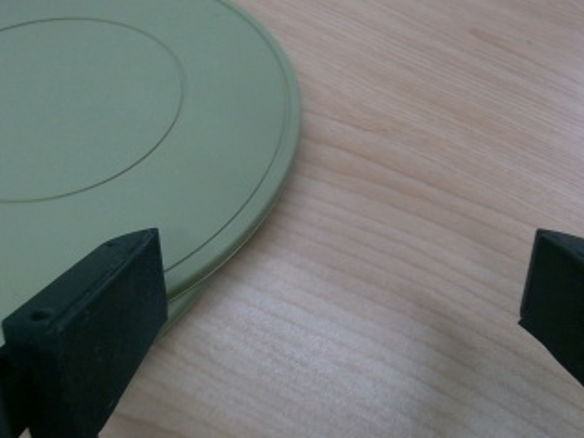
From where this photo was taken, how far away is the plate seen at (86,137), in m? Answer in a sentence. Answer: In this image, the depth of the plate seen at (86,137) is roughly 0.115 m.
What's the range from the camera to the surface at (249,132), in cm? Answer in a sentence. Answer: The camera sees the surface at (249,132) at a depth of 12.3 cm.
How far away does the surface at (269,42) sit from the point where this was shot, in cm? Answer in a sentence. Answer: From the lens, the surface at (269,42) is about 15.3 cm away.
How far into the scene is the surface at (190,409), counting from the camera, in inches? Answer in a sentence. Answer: Seen from the camera, the surface at (190,409) lies at a depth of 4.0 in.
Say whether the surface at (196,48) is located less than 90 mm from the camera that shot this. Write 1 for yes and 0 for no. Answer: 0
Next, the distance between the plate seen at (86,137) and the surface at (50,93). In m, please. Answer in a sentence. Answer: In the real scene, the plate seen at (86,137) and the surface at (50,93) are separated by 0.025 m, point to point.
